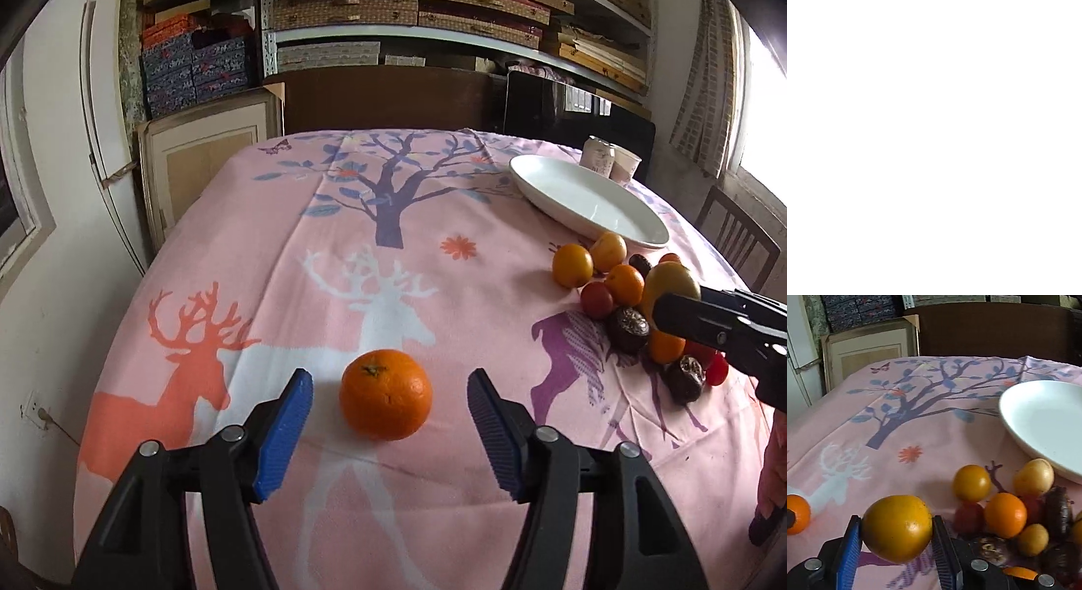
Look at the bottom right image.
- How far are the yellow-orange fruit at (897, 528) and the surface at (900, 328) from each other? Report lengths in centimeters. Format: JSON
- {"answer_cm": 122.2}
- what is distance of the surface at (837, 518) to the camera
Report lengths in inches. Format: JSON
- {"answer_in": 8.6}
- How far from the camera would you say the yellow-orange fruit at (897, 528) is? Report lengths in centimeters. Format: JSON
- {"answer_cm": 10.0}
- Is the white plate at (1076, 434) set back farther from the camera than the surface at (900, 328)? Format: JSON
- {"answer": false}
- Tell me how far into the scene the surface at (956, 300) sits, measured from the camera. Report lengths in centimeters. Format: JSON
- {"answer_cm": 104.6}
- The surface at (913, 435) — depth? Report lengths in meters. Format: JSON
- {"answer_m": 0.327}
